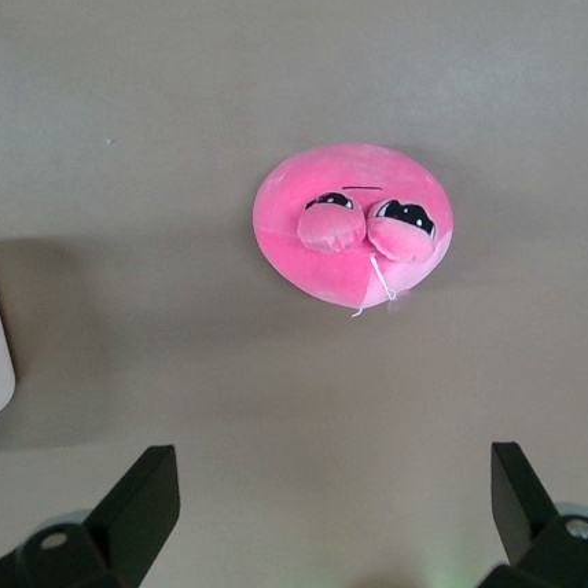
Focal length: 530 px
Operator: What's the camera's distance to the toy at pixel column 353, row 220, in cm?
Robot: Roughly 38.9 centimetres from the viewpoint.
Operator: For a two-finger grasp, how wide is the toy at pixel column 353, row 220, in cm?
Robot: I'd say 16.2 centimetres.
